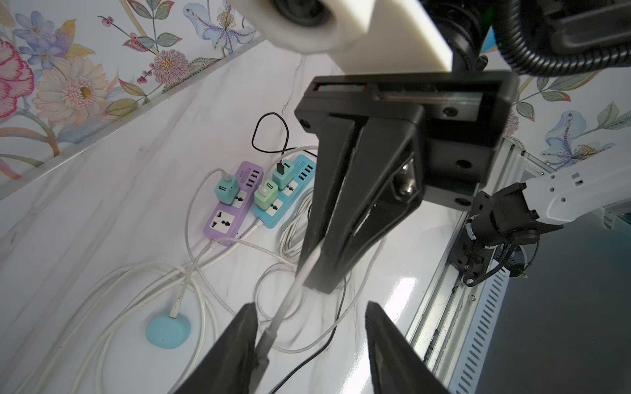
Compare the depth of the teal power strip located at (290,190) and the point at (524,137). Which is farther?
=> the point at (524,137)
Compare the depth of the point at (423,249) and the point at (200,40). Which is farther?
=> the point at (200,40)
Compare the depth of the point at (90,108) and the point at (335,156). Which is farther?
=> the point at (90,108)
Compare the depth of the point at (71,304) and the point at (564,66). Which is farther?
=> the point at (71,304)
